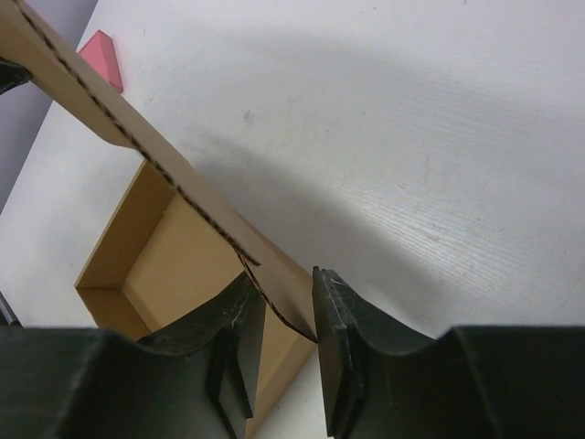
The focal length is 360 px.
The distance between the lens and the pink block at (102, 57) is 56.8 cm.
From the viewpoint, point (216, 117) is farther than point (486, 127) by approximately 15.9 cm.
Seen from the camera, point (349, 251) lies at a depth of 32.5 cm.
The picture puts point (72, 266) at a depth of 53.4 cm.
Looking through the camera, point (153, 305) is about 43.0 cm away.
